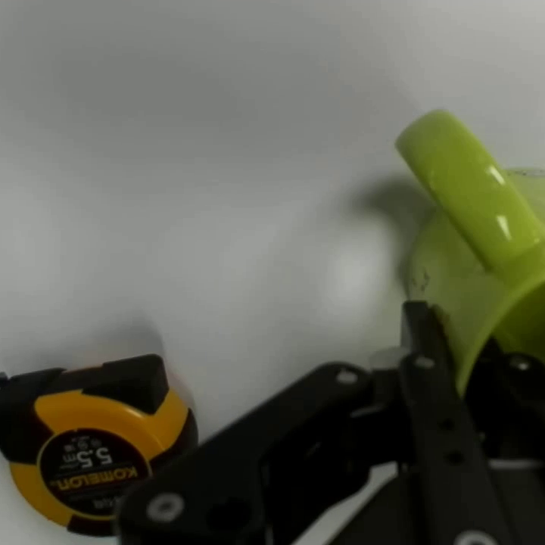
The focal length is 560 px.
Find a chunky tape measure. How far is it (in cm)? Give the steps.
Location: (94, 446)
Edges: (12, 480), (174, 384)
Size in pixels = √((174 − 12)² + (480 − 384)²) = 188 px
Real size ≈ 7.3 cm
Distance = focal length × real size / size in pixels = 560 × 7.3 / 188 = 21.7 cm
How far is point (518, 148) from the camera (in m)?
0.21
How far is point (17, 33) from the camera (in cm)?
18.9
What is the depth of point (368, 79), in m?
0.20
